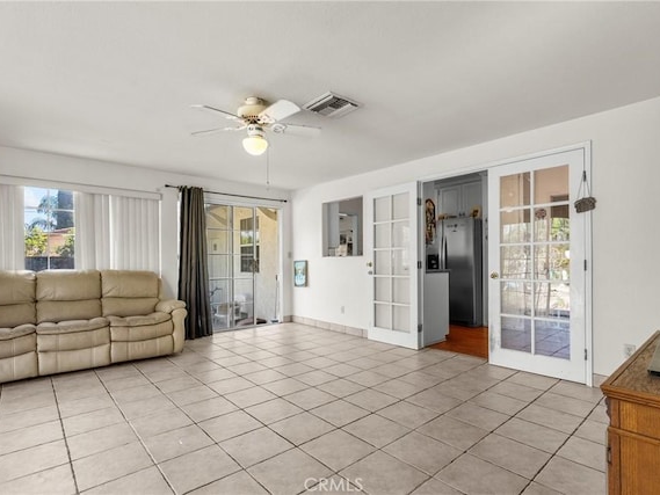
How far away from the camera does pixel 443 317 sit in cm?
520

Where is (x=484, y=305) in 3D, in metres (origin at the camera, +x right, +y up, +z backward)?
(2.66, -1.00, -6.17)

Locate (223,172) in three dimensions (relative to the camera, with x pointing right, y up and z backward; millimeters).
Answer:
(-1635, 1154, -5362)

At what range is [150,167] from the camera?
5.08m

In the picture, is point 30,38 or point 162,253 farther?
point 162,253

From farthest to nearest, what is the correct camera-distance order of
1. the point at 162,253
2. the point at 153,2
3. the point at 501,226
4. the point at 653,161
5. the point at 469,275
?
1. the point at 469,275
2. the point at 162,253
3. the point at 501,226
4. the point at 653,161
5. the point at 153,2

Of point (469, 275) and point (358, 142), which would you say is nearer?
point (358, 142)

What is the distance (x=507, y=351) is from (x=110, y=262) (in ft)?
16.6

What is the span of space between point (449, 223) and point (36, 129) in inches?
238

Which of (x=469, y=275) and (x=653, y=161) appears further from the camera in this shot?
(x=469, y=275)

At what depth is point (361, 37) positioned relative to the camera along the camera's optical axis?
210cm

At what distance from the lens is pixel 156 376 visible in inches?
144

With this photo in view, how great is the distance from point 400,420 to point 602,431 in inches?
52.3

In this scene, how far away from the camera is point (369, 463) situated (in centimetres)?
208

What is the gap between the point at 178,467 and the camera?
203 centimetres

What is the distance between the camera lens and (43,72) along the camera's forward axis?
96.2 inches

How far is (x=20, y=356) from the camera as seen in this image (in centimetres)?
339

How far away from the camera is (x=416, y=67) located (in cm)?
246

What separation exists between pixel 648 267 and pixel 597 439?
1.58 m

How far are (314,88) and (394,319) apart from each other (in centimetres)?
337

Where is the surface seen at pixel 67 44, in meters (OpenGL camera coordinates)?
(-1.60, 1.24, -2.12)

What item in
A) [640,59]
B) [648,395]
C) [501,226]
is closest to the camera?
[648,395]

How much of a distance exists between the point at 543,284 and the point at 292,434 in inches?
112
